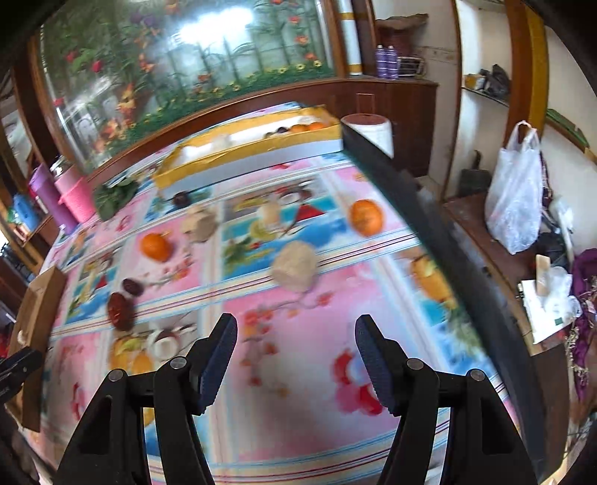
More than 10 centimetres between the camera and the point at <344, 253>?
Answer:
Yes.
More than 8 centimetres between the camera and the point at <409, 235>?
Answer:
Yes.
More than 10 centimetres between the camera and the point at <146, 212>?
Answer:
Yes.
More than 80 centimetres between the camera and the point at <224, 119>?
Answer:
Yes.
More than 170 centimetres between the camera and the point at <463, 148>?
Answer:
No.
